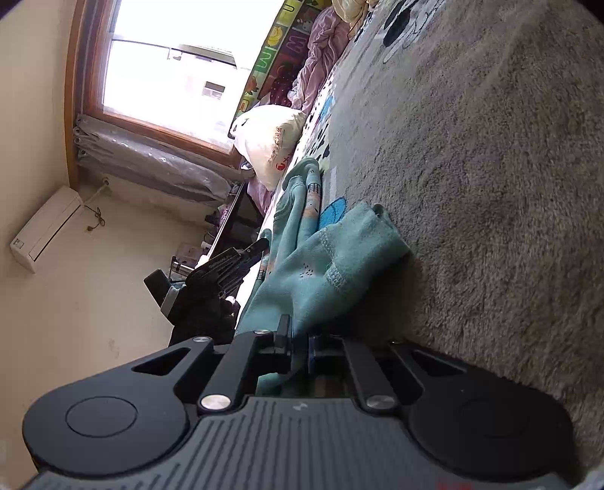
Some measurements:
Camera-to-point x=264, y=57 range?
About 135.7cm

Distance, point x=264, y=57 to point x=479, y=184?
About 173.1cm

Check whether the distance from the camera to point x=424, y=256 is below 20cm. (Y/N)
Y

Would you say point x=492, y=208 is behind point x=134, y=207, depth-wise, from the camera's view? (Y/N)
N

